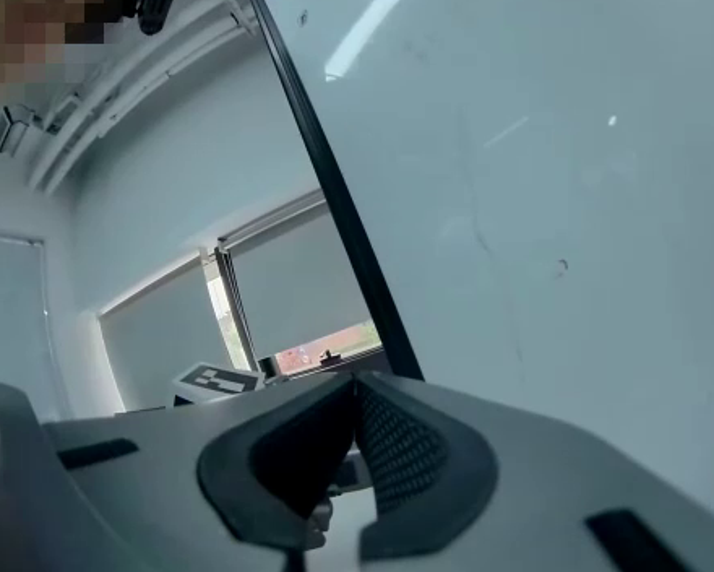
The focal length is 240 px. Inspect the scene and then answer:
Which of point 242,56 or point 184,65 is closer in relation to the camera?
point 184,65

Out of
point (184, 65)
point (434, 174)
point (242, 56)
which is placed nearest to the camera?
point (434, 174)

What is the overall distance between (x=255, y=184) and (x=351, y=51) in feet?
3.623

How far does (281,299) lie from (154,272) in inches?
33.10

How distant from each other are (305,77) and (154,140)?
179.6 cm

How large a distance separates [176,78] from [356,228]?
192.6cm

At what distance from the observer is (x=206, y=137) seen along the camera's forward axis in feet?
3.645

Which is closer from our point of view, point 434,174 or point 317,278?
point 434,174

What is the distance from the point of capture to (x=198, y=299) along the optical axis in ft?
4.068

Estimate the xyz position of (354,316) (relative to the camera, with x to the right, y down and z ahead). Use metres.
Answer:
(-0.011, 0.145, 1.180)

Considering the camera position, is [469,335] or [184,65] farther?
[184,65]

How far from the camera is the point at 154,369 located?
4.355 feet

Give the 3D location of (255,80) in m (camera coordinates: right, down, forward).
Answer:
(-0.582, -1.162, 1.053)

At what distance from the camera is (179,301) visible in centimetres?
125.9

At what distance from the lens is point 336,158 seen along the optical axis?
17.1cm

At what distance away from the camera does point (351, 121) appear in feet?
0.529

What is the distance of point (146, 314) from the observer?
130.3 cm

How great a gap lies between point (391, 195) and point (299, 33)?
8.11 inches

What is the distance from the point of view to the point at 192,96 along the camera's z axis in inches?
43.76

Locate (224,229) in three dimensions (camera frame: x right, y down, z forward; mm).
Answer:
(-701, -286, 1175)

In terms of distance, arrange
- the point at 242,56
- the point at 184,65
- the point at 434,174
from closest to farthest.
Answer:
the point at 434,174 → the point at 184,65 → the point at 242,56

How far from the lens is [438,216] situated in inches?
5.91

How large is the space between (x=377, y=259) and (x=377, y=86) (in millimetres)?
131
